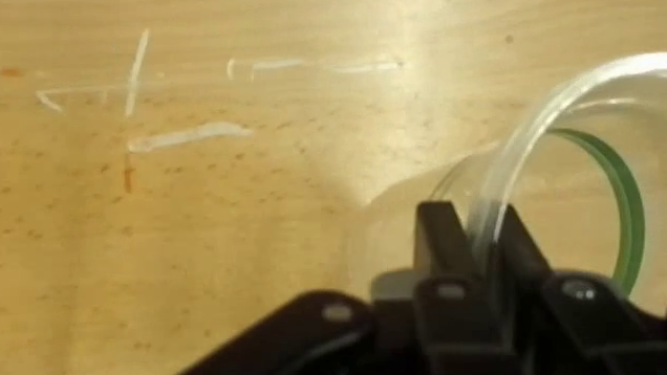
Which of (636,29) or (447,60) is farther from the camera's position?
(636,29)

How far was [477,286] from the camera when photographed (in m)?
0.124

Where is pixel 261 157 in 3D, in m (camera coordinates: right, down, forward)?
(-0.025, -0.010, 0.270)

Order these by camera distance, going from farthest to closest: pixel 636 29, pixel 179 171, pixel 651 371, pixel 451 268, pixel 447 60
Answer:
pixel 636 29, pixel 447 60, pixel 179 171, pixel 451 268, pixel 651 371

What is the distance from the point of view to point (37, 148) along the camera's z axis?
234 millimetres

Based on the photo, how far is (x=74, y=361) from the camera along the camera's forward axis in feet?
0.791

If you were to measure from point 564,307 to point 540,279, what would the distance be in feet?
0.045

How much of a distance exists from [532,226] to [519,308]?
20.5cm

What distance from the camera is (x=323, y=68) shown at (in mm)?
281

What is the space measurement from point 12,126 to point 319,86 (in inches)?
4.10

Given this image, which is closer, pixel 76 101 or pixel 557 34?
pixel 76 101

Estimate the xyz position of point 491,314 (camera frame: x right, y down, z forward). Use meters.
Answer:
(0.024, 0.019, 0.115)

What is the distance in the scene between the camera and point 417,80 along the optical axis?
0.986ft

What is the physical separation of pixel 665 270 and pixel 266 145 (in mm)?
221

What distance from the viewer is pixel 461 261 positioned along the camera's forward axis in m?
0.138

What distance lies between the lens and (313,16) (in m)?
0.278

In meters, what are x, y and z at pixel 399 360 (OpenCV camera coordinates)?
(0.010, 0.026, 0.115)

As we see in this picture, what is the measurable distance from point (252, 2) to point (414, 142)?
8.2 centimetres

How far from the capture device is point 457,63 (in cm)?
31.0

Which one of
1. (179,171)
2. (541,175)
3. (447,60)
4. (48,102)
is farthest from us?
(541,175)

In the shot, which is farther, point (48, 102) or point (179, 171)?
point (179, 171)

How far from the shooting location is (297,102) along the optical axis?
0.276 m

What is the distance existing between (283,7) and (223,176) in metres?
0.063
